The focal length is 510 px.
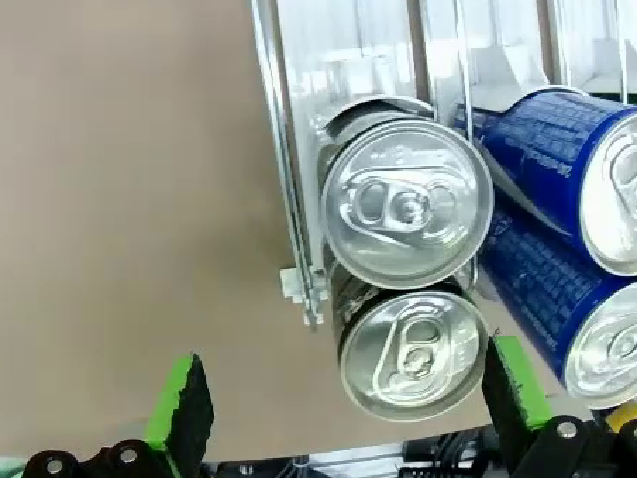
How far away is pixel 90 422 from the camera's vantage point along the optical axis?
0.33 meters

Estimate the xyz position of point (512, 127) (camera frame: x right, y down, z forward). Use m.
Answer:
(0.077, -0.044, 0.190)

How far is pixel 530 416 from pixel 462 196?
7.0 cm

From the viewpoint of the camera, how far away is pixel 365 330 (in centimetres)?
16.4

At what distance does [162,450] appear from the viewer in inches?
4.10

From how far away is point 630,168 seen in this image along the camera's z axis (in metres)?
0.13

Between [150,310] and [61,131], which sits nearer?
[61,131]

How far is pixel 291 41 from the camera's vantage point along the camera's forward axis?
0.24m

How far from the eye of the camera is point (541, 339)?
17.2cm

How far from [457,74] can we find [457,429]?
23.9cm

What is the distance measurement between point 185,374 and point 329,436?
231 mm

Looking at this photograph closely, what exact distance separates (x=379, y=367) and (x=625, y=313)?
0.279 feet

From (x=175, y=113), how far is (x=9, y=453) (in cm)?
31.0

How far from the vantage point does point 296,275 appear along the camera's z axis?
0.937 feet

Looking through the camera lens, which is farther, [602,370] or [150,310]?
[150,310]

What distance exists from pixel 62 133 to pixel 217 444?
0.754ft

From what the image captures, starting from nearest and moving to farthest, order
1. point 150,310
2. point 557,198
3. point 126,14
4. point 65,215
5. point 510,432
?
point 510,432, point 557,198, point 126,14, point 65,215, point 150,310

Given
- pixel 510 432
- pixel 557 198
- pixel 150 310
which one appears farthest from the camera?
pixel 150 310

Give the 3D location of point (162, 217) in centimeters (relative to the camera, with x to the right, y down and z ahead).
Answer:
(-8.7, -1.1, 27.7)

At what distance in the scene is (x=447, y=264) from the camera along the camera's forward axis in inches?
6.14

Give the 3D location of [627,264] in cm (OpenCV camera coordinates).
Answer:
(9.8, 0.9, 14.1)

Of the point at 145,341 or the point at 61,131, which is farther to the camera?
the point at 145,341

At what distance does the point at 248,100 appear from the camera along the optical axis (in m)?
0.26
